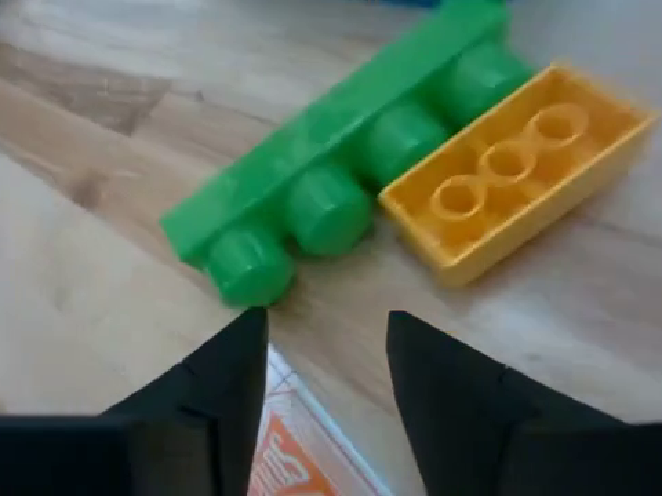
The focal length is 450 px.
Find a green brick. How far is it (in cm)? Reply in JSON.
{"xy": [293, 192], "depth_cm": 14.3}
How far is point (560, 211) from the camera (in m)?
0.125
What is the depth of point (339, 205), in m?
0.136
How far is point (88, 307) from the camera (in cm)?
19.2
